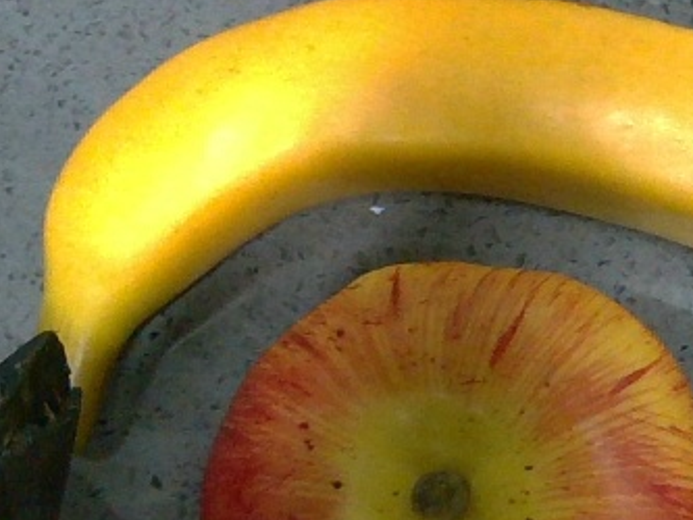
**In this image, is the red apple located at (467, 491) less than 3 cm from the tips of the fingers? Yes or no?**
Yes

